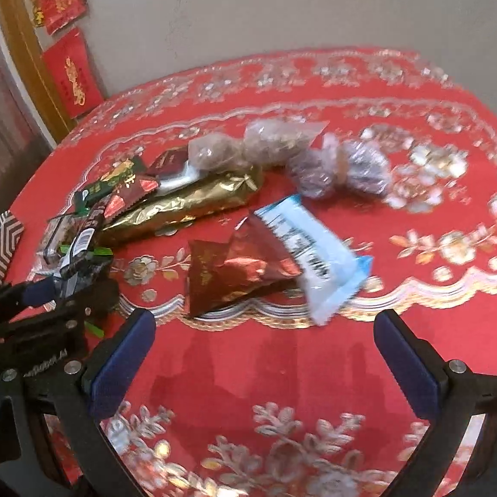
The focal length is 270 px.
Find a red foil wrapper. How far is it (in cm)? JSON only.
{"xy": [254, 265], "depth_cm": 13.8}
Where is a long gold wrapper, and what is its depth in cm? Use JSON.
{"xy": [230, 189], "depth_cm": 19.9}
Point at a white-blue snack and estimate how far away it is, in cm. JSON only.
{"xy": [333, 275], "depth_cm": 14.0}
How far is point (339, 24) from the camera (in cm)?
44.3
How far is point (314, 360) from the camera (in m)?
0.131
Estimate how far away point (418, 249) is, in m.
0.160
